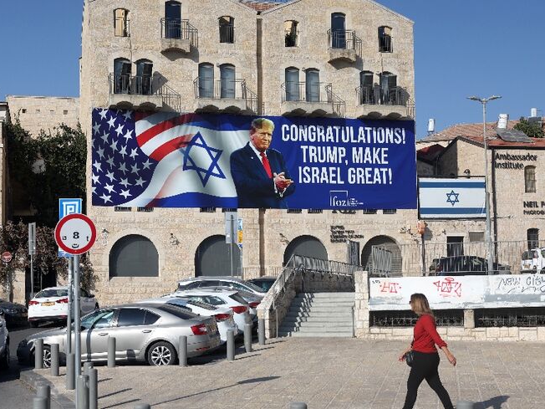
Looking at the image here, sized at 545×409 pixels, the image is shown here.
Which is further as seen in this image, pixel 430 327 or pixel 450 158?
pixel 450 158

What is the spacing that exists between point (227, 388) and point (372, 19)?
37454 millimetres

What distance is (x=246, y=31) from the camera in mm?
47962

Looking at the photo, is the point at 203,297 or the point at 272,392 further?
the point at 203,297

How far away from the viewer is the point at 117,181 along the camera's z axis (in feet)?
148

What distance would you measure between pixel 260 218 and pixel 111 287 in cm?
848

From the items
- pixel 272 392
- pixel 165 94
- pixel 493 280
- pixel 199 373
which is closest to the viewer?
pixel 272 392

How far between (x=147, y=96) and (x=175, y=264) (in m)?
8.62

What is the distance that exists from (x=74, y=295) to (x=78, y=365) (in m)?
1.11

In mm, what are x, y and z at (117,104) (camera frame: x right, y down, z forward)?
(-7773, -4987, 44926)

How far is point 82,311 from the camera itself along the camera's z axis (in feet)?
109

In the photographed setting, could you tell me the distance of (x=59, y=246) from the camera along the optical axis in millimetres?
13860

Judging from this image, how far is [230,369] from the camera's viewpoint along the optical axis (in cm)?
1861

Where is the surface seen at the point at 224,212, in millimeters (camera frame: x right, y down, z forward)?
(-2503, 392, 46602)

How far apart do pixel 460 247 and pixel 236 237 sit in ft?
39.6

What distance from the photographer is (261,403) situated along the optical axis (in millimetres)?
14113

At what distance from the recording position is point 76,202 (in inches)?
666

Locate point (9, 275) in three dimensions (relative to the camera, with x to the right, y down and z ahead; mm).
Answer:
(-12830, 3468, 43809)

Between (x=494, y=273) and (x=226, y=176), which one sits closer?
(x=494, y=273)

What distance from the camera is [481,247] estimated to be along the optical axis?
25606 millimetres

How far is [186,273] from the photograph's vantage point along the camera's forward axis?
45.7 m

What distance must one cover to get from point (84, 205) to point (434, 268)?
27861 millimetres

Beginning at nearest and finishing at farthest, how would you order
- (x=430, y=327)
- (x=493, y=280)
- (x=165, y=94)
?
(x=430, y=327)
(x=493, y=280)
(x=165, y=94)
